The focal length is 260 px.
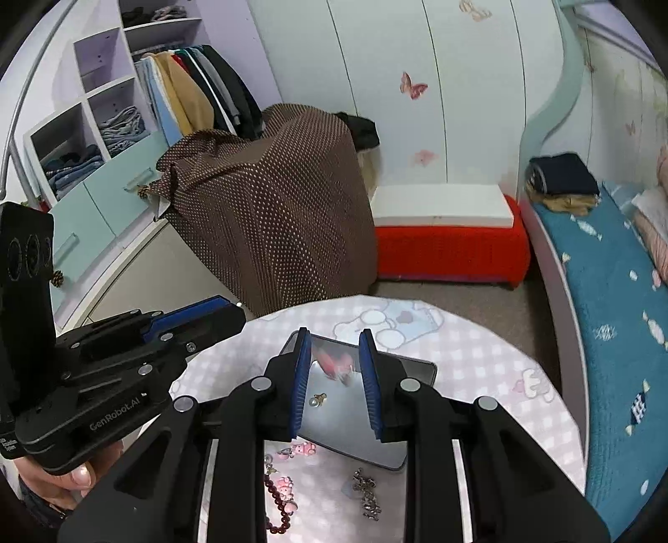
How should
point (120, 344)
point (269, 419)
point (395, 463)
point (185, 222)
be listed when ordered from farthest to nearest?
point (185, 222) > point (395, 463) > point (120, 344) > point (269, 419)

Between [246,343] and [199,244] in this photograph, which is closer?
[246,343]

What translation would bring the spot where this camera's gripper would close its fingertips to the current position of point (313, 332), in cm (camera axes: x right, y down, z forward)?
(-2.8, 4.1, 19.8)

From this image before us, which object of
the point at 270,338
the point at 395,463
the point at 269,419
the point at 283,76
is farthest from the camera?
the point at 283,76

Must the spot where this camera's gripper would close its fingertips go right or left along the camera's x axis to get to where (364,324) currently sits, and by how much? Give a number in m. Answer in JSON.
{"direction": "right", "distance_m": 0.037}

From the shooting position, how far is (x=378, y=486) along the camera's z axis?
17.3 cm

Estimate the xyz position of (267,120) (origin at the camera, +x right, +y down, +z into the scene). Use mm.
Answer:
(-301, -687, 1001)

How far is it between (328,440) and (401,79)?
1.201 m

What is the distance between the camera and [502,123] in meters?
0.809

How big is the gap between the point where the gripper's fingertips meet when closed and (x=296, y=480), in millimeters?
187

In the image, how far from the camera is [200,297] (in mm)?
876

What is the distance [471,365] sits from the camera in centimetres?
23.4

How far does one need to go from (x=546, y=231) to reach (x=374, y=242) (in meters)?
0.707

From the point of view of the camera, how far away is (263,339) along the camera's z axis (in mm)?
339

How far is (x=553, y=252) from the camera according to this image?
2.099 ft

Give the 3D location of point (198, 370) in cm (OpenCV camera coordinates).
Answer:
(-19.9, 14.5, 32.4)

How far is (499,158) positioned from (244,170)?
1090 millimetres

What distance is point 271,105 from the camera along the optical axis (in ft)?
3.212

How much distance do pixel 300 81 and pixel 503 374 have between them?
1.289m

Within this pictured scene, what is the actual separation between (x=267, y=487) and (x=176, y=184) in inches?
32.83

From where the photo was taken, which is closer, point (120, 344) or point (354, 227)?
point (120, 344)

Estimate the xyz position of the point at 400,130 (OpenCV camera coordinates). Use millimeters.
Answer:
(305, -646, 1024)

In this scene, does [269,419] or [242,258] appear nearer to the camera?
[269,419]

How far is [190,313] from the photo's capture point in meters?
0.131

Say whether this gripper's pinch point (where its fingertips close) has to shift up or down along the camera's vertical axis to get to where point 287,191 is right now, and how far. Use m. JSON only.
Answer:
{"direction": "up", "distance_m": 0.230}

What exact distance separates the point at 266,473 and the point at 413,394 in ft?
0.770

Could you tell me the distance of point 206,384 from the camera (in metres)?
0.303
